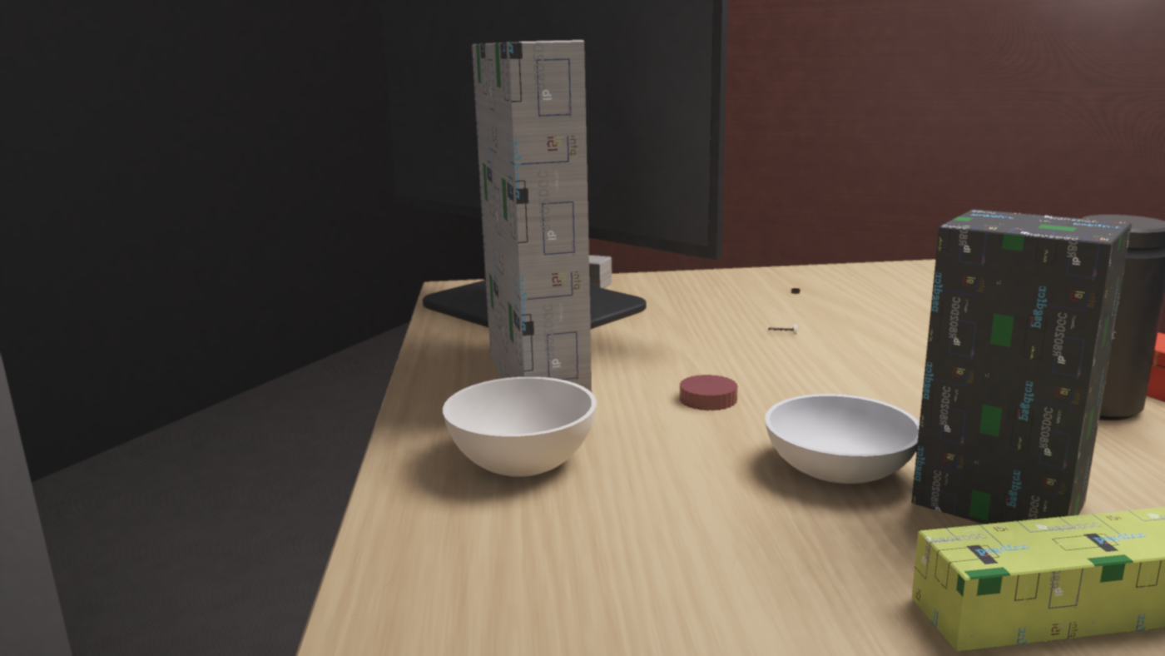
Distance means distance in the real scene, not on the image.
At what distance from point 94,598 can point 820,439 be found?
2063mm

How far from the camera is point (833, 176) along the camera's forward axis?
4012mm

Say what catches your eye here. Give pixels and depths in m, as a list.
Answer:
- box (535, 206): 0.629 m

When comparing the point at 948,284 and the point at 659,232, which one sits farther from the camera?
the point at 659,232

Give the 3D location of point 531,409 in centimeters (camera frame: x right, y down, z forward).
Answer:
(-3.8, 6.1, 66.1)

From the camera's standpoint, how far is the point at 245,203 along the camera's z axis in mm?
3266

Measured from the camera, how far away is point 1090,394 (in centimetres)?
48.5

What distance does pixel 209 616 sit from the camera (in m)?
2.03

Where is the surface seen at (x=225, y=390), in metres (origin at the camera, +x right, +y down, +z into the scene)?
(-1.329, 0.231, 3.295)

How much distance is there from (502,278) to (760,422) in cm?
23.6

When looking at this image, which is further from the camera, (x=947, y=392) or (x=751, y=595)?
(x=947, y=392)

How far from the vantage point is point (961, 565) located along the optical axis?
41.9 cm

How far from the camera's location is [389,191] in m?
3.96

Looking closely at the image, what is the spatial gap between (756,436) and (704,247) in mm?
213

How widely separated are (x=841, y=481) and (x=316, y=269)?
3.32 metres

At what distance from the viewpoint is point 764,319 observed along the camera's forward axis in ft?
3.07

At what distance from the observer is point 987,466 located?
1.707 feet

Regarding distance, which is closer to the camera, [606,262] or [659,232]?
[659,232]
